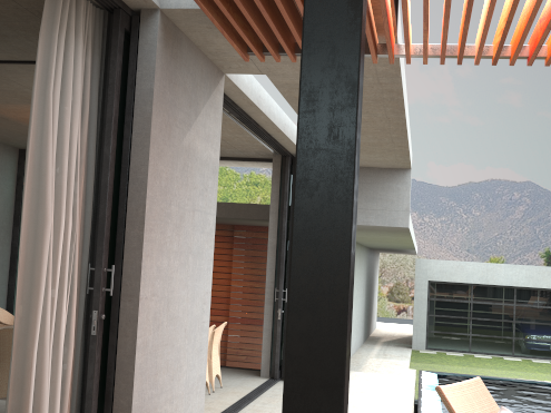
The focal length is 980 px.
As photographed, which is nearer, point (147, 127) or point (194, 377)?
point (147, 127)

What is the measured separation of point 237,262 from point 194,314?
36.8 feet

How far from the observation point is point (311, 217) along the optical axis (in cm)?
204

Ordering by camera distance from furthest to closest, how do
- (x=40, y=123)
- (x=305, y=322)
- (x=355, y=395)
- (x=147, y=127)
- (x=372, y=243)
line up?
(x=372, y=243)
(x=355, y=395)
(x=147, y=127)
(x=40, y=123)
(x=305, y=322)

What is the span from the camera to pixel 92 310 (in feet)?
19.9

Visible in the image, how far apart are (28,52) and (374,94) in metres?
3.18

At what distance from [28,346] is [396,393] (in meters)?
9.10

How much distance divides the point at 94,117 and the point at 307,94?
4.38 meters

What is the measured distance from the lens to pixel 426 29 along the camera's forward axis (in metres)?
5.78

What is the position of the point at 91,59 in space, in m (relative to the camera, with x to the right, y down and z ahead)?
(-1.18, -0.94, 6.21)

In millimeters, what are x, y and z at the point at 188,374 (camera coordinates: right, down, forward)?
(-678, 1301, 7673)

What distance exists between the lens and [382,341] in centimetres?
3343

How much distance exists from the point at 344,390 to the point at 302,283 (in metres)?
0.23

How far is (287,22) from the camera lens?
18.9 ft

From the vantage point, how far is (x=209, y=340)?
1236 centimetres

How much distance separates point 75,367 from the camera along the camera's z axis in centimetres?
614

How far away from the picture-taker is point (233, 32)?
20.7ft

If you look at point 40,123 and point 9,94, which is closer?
point 40,123

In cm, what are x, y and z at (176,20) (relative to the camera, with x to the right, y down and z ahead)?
(-67, -127, 662)

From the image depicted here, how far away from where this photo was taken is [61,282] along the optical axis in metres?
5.81

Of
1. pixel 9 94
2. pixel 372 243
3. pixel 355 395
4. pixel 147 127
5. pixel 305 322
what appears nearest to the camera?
pixel 305 322

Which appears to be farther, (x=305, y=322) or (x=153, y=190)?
(x=153, y=190)

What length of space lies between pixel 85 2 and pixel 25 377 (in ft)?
7.65
